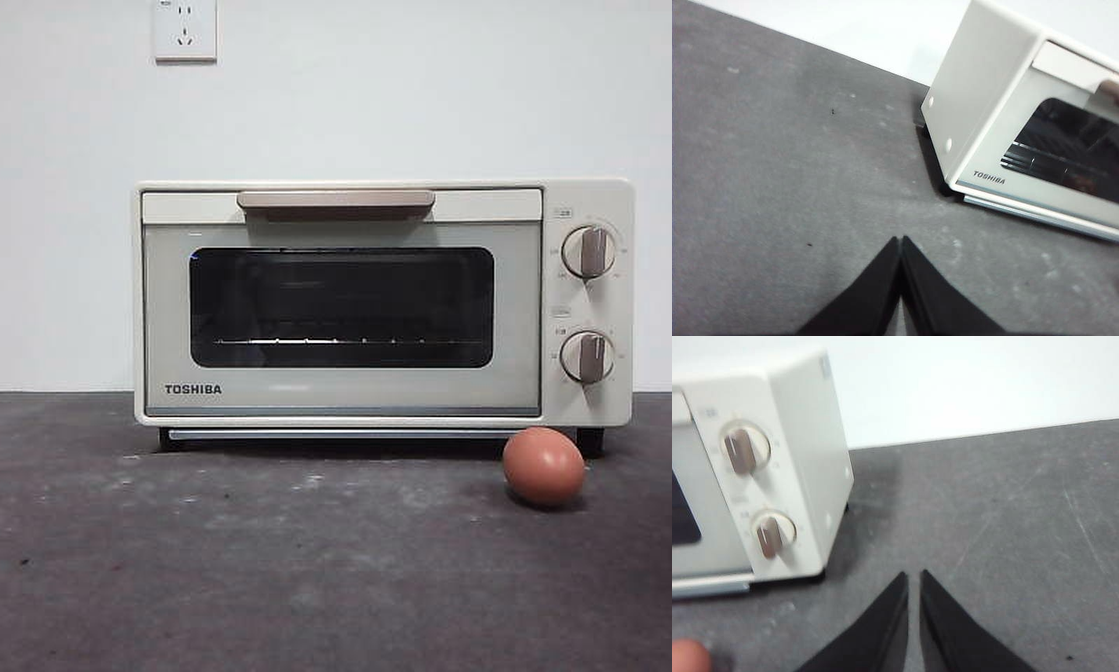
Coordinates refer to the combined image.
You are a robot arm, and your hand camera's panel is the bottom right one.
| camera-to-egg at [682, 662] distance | 253 mm |
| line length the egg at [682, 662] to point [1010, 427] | 638 mm |
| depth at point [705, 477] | 291 mm |
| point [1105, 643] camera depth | 256 mm |
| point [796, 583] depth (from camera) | 366 mm |
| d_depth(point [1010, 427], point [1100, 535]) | 329 mm |
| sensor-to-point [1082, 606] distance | 288 mm |
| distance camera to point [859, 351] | 639 mm |
